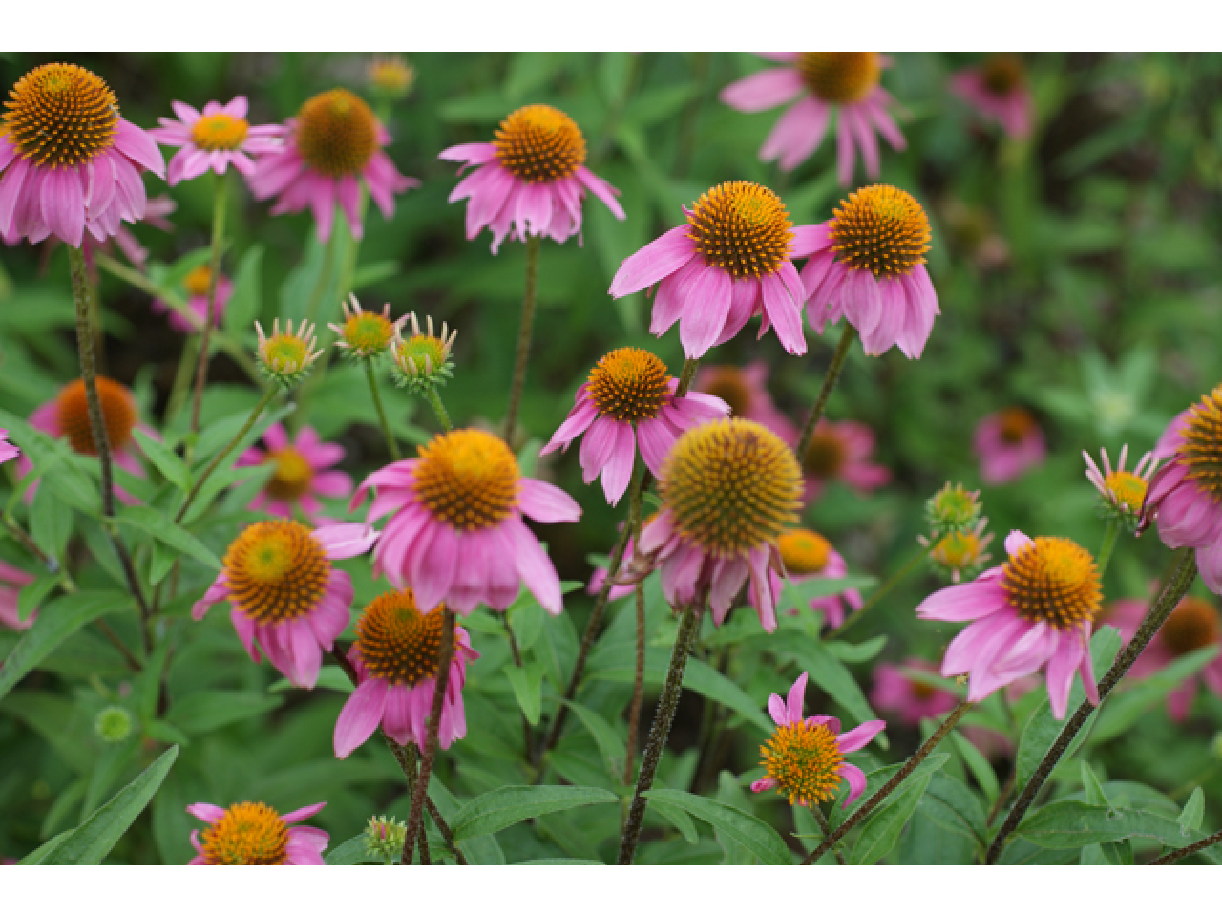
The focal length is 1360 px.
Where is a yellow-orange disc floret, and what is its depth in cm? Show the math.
Pixel: (732, 486)
Edges: (663, 465), (797, 507)
Span in the image = √((797 - 663)² + (507 - 465)²) = 140 px
Physical span ≈ 3.3 cm
Distance = focal length × physical span / span in the image = 1360 × 3.3 / 140 = 32.1 cm
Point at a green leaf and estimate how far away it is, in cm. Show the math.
Pixel: (520, 807)
Edges: (451, 822), (613, 793)
Span in the image = √((613 - 451)² + (822 - 793)²) = 165 px
Physical span ≈ 4.6 cm
Distance = focal length × physical span / span in the image = 1360 × 4.6 / 165 = 37.9 cm
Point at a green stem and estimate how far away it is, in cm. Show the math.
Pixel: (1104, 690)
Edges: (986, 858), (1196, 560)
Span in the image = √((1196 - 986)² + (858 - 560)²) = 365 px
Physical span ≈ 9.5 cm
Distance = focal length × physical span / span in the image = 1360 × 9.5 / 365 = 35.4 cm
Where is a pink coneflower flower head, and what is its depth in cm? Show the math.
Pixel: (464, 524)
Edges: (365, 478), (558, 577)
Span in the image = √((558 - 365)² + (577 - 478)²) = 217 px
Physical span ≈ 5.1 cm
Distance = focal length × physical span / span in the image = 1360 × 5.1 / 217 = 32.0 cm
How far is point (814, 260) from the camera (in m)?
0.414
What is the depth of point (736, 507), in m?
0.317
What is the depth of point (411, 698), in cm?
35.7
